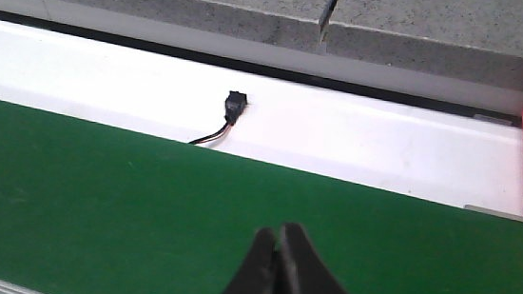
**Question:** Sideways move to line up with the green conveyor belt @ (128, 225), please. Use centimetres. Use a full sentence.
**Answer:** Measured sideways from the fingers, the position of the green conveyor belt @ (128, 225) is 11.3 centimetres left.

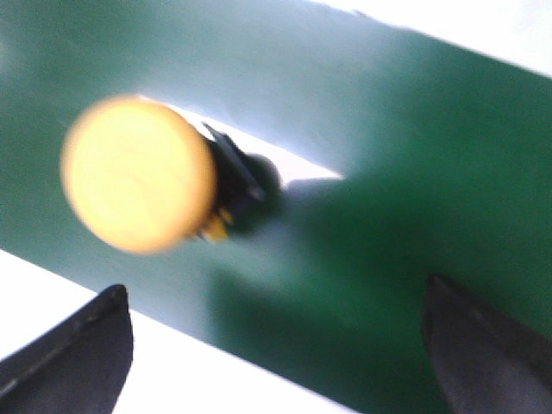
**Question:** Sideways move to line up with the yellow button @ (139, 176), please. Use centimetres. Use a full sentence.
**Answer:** Measured sideways from the fingers, the position of the yellow button @ (139, 176) is 3.7 centimetres left.

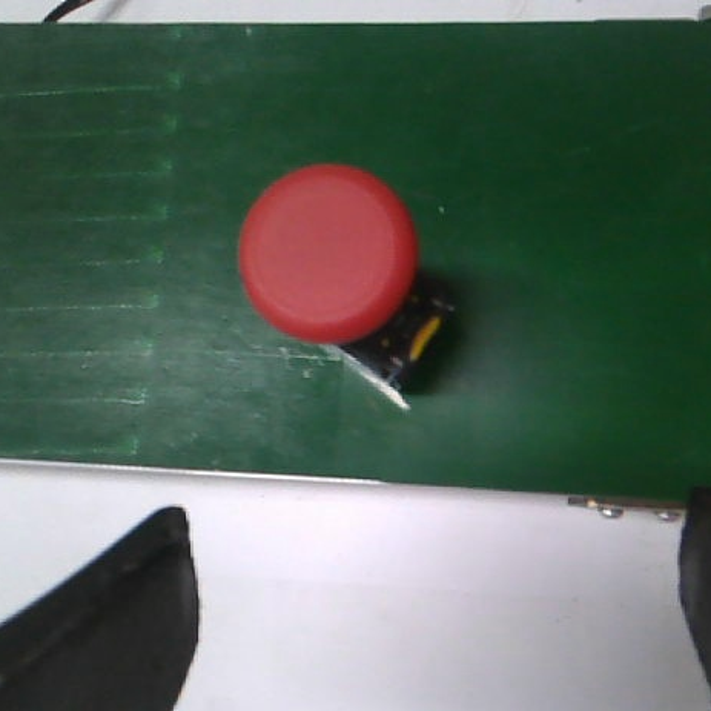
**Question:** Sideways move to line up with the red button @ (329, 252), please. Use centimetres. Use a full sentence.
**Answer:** Measured sideways from the fingers, the position of the red button @ (329, 252) is 2.5 centimetres left.

